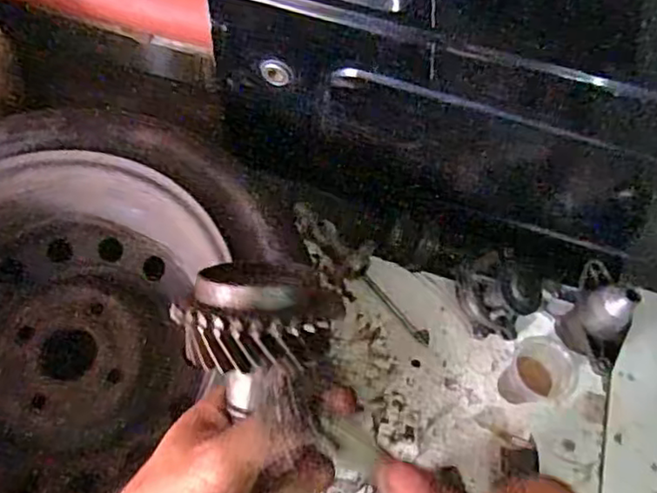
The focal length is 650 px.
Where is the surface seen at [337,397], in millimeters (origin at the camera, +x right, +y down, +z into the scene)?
(3, 61, 267)

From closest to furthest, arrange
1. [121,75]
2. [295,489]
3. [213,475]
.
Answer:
[213,475] → [295,489] → [121,75]

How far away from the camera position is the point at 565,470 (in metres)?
0.758

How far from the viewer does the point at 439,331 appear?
31.90 inches

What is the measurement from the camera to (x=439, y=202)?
81.3 cm

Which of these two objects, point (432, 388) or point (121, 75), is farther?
point (121, 75)

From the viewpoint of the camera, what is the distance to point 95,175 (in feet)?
2.457

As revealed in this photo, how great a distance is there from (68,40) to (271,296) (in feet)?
2.378

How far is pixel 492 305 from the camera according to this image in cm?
79.6

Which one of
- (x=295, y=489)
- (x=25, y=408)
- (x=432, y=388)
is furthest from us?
(x=432, y=388)

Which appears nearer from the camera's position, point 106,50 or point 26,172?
point 26,172

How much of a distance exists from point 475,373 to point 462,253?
14.7cm

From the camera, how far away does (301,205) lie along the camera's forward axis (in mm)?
813

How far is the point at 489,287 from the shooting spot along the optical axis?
2.709ft

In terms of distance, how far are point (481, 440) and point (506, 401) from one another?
0.058 meters

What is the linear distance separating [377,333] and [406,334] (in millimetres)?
36

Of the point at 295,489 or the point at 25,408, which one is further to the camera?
the point at 25,408

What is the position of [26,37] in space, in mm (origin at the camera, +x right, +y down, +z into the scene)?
(-392, -272, 809)

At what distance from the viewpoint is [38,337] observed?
2.314 feet

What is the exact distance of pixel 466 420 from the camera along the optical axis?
77.8cm

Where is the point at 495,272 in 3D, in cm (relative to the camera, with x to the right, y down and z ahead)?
(20.7, 3.1, 82.9)

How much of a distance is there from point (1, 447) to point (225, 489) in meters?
0.515

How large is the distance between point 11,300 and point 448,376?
1.680 feet
